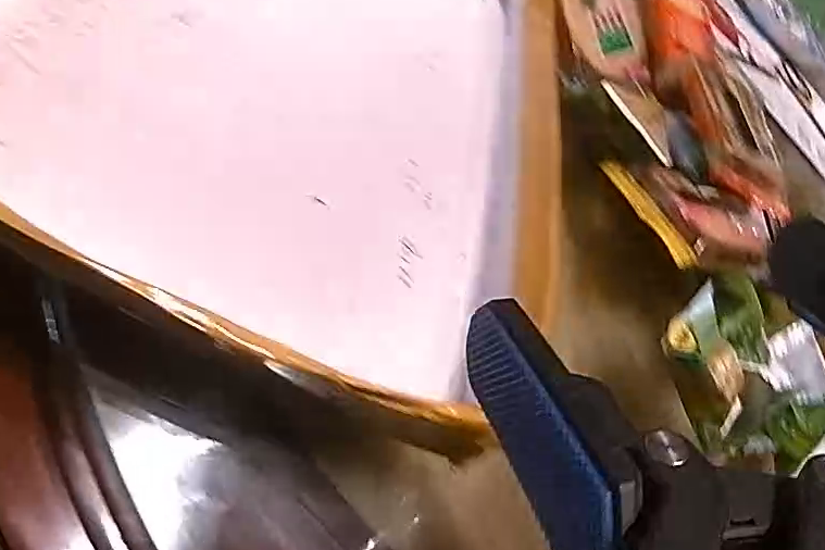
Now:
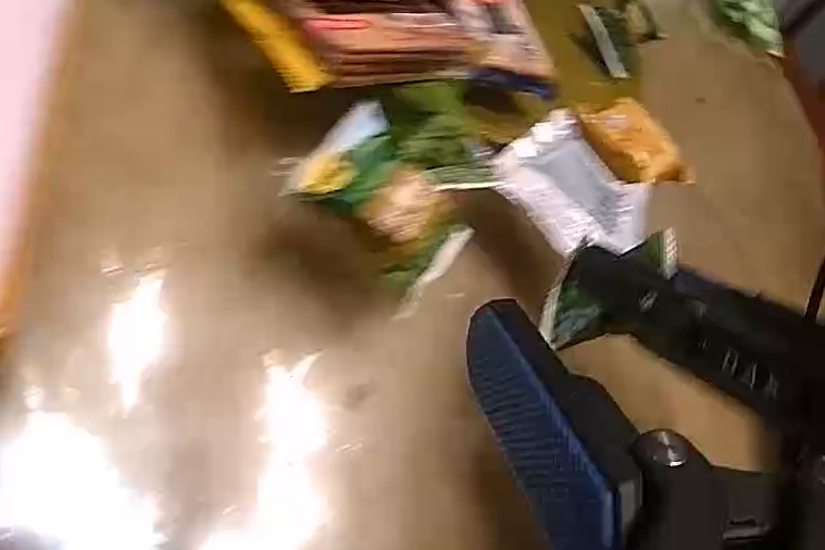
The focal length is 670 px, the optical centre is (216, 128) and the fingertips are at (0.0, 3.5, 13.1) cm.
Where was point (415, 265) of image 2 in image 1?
[717, 419]
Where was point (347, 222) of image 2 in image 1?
[686, 378]
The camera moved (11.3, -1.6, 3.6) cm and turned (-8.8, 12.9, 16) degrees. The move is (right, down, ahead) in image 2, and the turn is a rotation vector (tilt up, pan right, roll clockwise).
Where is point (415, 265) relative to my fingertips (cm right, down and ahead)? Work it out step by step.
Same point in image 1: (717, 419)
Lens distortion: too large to triangulate
Depth ≈ 23.0 cm
Right of the camera ≈ 7.2 cm
Down from the camera ≈ 5.0 cm
Offset = (right, down, depth) − fingertips = (7.2, 5.0, 23.0) − (0.0, 3.5, 13.1) = (7.2, 1.5, 9.9) cm
Would the fingertips close on that exact spot? no
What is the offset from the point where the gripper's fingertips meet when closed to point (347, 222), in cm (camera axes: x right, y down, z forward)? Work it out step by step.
Same point in image 1: (686, 378)
Lens distortion: too large to triangulate
Depth ≈ 23.6 cm
Right of the camera = (x − centre x) × depth ÷ focal length = (347 − 216) × 23.6 ÷ 670 = 4.6 cm
Down from the camera = (y − centre y) × depth ÷ focal length = (222 − 128) × 23.6 ÷ 670 = 3.3 cm
Offset = (right, down, depth) − fingertips = (4.6, 3.3, 23.6) − (0.0, 3.5, 13.1) = (4.6, -0.2, 10.5) cm
Would the fingertips close on that exact spot? no
